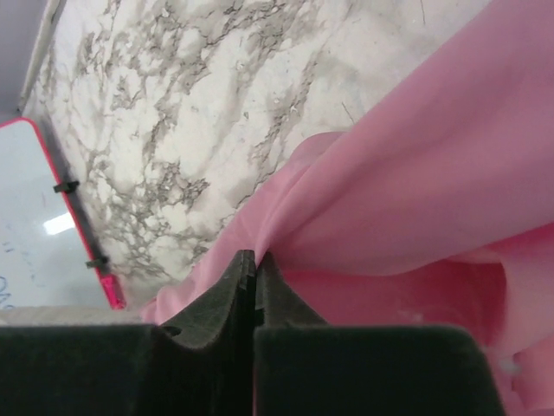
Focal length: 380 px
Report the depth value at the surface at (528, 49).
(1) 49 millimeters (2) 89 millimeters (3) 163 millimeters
3
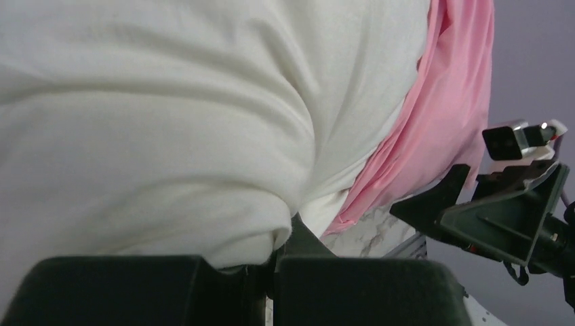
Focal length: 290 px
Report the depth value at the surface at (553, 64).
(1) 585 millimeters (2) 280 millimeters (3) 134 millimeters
1
